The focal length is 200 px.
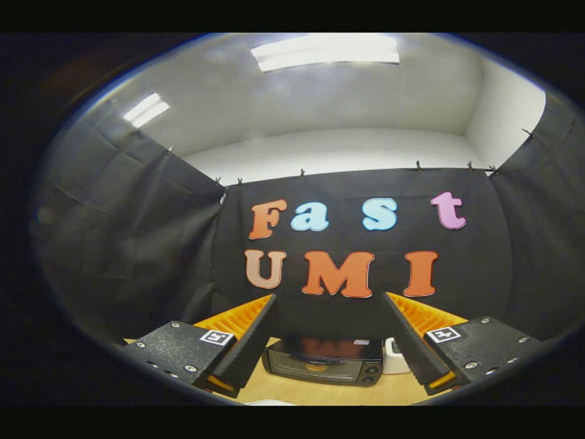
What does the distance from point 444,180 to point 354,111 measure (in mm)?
1657

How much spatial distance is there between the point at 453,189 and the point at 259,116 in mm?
2356

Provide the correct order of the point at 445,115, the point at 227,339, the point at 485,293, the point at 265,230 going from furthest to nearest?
the point at 445,115
the point at 265,230
the point at 485,293
the point at 227,339

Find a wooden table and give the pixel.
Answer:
(313, 392)

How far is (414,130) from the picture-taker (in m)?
2.05

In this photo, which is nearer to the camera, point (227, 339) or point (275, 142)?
point (227, 339)

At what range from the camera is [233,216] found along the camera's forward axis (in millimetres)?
1423

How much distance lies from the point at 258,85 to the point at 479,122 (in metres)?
2.82

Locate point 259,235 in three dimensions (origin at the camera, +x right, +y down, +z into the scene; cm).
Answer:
(-21.6, 11.6, 126.6)

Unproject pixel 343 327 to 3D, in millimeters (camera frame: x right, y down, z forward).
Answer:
(234, 626, 839)

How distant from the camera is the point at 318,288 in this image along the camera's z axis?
0.98m

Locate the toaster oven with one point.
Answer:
(323,363)

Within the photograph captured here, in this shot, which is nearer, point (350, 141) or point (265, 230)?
point (265, 230)

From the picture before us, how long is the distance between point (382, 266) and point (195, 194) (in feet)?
4.37

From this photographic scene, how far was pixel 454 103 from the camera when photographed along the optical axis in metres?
1.43

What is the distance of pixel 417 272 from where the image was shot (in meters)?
0.81

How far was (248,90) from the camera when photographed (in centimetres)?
183.9

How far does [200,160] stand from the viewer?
9.656ft

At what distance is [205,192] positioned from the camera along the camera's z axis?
141.5 centimetres
